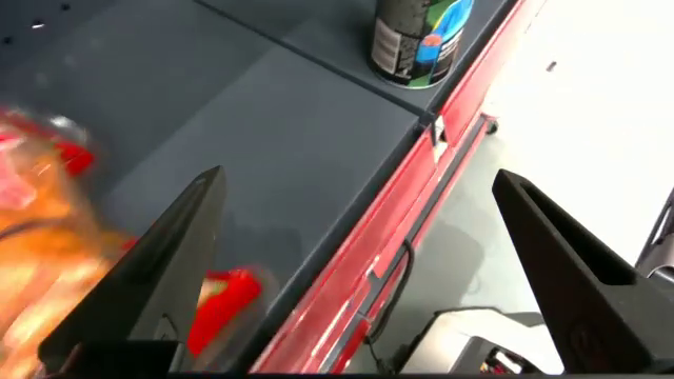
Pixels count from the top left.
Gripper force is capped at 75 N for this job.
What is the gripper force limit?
The gripper force limit is 75 N.
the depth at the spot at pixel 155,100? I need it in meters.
0.259
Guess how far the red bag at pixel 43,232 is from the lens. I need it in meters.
0.137
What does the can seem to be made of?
Metal
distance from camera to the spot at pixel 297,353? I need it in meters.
0.200
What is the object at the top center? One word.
Can
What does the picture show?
Two black gripper fingers reach over a dark gray surface with a red edge, with a can near the top and blurry orange and red items at the left.
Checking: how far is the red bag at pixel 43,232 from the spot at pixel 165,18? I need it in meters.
0.243
